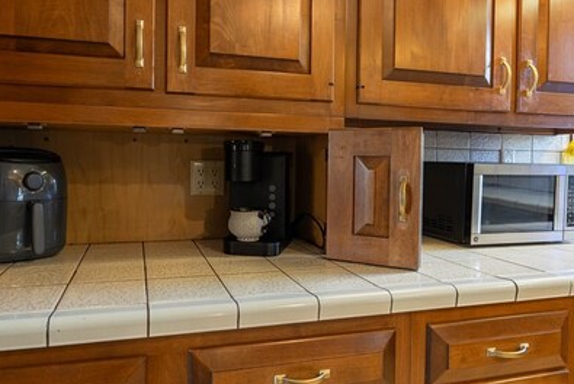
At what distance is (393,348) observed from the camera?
3.00 feet

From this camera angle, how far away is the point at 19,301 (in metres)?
0.73

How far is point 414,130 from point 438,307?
411 millimetres

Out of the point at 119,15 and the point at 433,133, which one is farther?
the point at 433,133

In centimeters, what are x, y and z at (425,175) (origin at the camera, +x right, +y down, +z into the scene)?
(49, -7, 152)

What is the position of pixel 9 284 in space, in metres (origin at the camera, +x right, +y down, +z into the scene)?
(-0.60, 0.20, 0.83)

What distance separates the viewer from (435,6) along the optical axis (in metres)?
1.18

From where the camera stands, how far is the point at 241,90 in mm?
992

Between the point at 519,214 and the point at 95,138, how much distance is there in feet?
4.64

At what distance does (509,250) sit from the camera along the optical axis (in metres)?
1.34

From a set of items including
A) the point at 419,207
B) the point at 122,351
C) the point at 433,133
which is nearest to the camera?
the point at 122,351

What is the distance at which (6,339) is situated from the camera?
0.63 metres

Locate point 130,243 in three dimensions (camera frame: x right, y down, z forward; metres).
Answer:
(-0.52, 0.17, 1.27)

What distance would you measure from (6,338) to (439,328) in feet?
2.81

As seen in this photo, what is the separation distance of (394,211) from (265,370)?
503 mm

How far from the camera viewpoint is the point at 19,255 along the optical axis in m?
0.97

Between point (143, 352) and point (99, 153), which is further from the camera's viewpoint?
point (99, 153)

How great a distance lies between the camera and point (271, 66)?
101cm

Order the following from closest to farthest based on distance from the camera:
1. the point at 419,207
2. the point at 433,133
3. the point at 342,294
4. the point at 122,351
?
the point at 122,351, the point at 342,294, the point at 419,207, the point at 433,133

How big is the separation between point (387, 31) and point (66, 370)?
1109 millimetres

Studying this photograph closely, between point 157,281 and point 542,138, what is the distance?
178 centimetres

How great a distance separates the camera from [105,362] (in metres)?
0.71
